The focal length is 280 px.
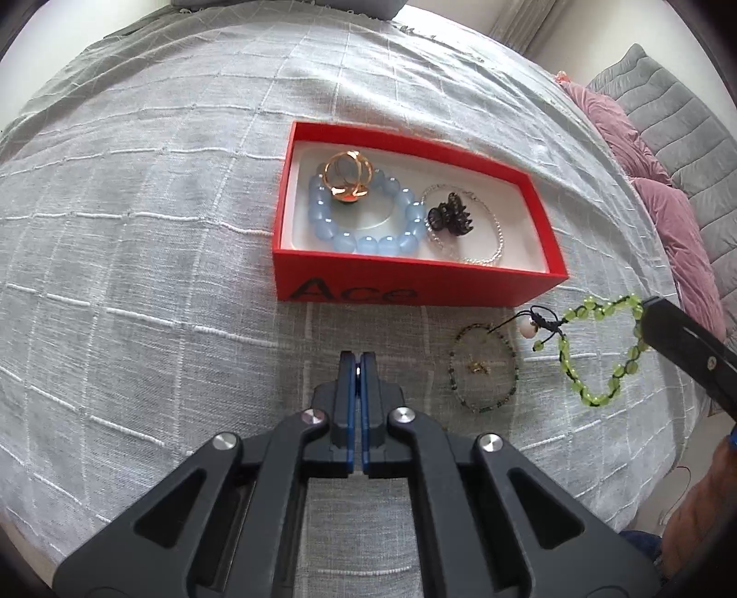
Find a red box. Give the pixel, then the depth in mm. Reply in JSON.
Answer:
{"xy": [415, 286], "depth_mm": 150}

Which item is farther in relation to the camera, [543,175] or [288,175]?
[543,175]

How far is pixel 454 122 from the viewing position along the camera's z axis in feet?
0.950

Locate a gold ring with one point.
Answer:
(348, 177)

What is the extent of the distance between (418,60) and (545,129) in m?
0.293

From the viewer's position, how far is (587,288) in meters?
0.241

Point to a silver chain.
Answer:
(490, 261)

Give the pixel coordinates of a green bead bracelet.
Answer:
[594, 354]

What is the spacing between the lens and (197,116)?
7.89 inches

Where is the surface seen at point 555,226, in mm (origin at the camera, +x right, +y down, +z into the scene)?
(225, -72, 259)

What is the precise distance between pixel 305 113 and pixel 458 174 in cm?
15.8

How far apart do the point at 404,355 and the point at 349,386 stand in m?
0.075

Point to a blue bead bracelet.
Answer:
(364, 242)

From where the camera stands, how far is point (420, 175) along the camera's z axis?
0.554 feet

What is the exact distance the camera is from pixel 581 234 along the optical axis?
0.276m

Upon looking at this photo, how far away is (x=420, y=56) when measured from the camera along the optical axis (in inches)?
14.44

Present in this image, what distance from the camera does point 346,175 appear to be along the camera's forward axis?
0.151 meters

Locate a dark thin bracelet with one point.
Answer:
[484, 405]

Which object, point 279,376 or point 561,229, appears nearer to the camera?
point 279,376

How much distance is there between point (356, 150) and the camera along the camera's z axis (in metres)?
0.162

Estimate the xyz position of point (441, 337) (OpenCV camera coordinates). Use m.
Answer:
(0.054, 0.030, 0.174)

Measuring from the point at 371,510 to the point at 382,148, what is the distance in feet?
0.720

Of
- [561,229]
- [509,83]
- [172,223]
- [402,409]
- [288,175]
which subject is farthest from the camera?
[509,83]
